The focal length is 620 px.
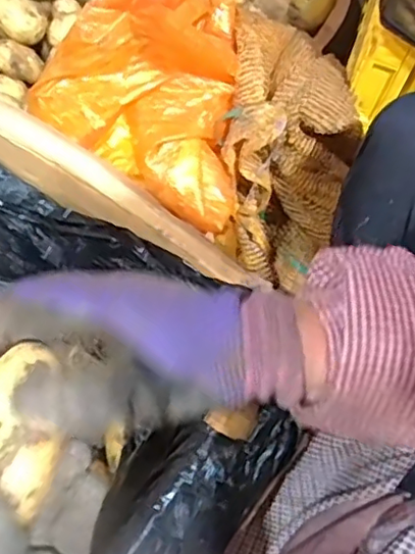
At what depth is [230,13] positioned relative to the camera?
25.87 inches

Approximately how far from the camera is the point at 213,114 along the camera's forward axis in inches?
23.74

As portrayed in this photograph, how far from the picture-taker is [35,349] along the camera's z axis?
0.324m

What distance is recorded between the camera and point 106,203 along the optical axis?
49.4 centimetres

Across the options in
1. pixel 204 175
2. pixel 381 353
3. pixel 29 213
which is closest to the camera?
pixel 381 353

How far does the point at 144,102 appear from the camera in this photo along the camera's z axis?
622 millimetres

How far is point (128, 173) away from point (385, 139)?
268mm

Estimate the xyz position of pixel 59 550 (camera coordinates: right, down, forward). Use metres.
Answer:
(-0.077, 0.142, 0.330)

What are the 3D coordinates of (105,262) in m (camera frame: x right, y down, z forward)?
(-0.087, -0.013, 0.527)

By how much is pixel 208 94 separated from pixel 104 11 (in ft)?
0.419

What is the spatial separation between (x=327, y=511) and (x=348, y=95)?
37.2 cm

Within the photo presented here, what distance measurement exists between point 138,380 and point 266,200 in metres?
0.407

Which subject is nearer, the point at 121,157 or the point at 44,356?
the point at 44,356

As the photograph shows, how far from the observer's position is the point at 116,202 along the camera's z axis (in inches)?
19.11

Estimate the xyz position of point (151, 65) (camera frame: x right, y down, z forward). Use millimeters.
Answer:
(-58, -220, 636)

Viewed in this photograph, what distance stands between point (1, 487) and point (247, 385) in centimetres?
12.2

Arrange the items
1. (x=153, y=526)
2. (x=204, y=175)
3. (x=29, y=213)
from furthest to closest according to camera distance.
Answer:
(x=204, y=175) > (x=29, y=213) > (x=153, y=526)

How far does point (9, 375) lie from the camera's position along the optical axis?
0.312 metres

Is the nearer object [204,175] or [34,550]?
[34,550]

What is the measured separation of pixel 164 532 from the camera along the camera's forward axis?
398 millimetres

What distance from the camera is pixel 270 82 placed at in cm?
64.6

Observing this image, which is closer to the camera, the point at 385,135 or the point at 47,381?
the point at 47,381

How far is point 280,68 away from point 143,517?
18.18 inches
